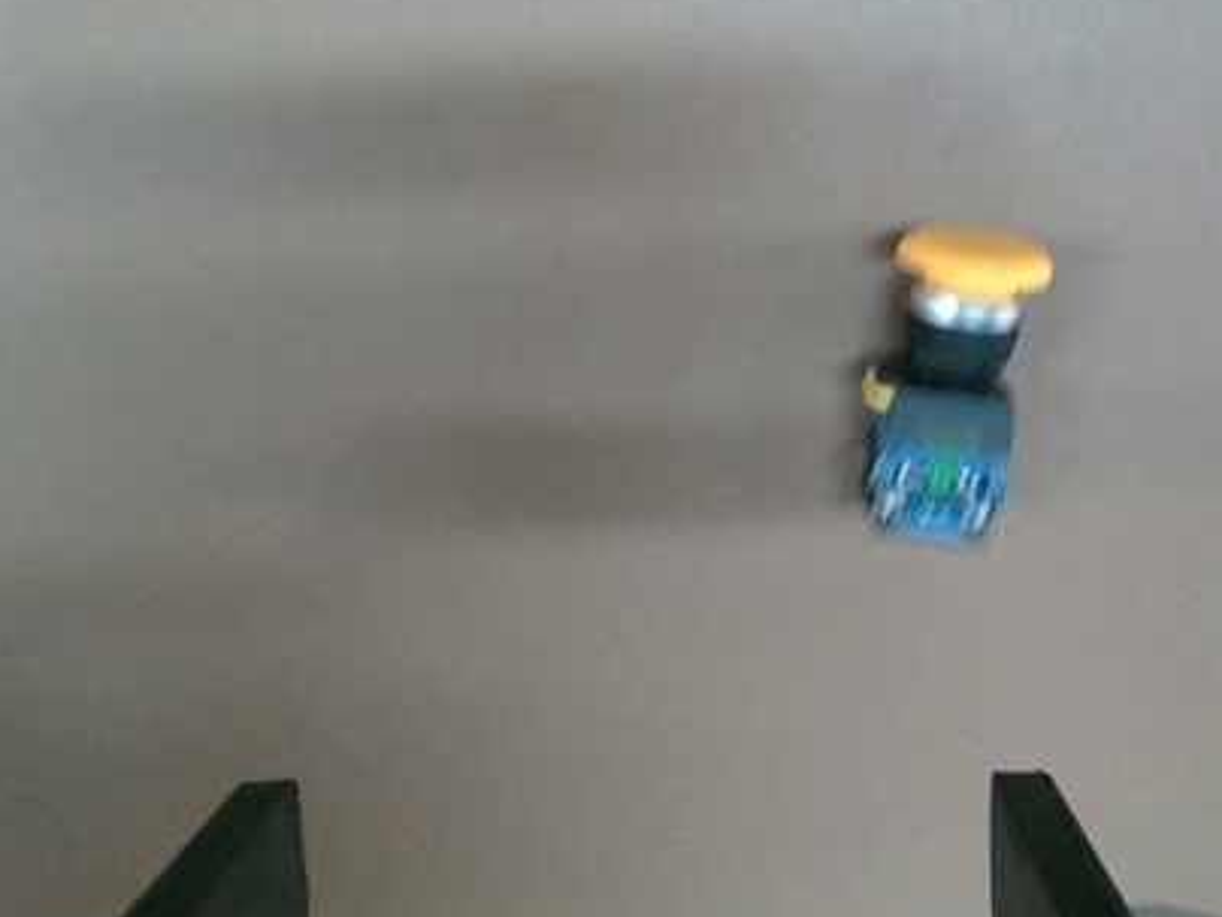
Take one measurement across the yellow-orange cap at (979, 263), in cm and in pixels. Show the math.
Physical size ≈ 3.9 cm
Edge pixels: (900, 247), (1052, 278)
Size in pixels = √((1052 - 900)² + (278 - 247)²) = 155 px
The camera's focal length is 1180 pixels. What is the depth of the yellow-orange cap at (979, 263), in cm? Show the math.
Depth = focal length × physical size / size in pixels = 1180 × 3.9 / 155 = 29.7 cm
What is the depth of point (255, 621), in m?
0.353
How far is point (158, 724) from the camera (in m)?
0.364
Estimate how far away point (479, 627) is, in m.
0.352
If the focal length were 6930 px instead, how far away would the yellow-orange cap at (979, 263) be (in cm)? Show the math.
Depth = focal length × physical size / size in pixels = 6930 × 3.9 / 155 = 174.4 cm
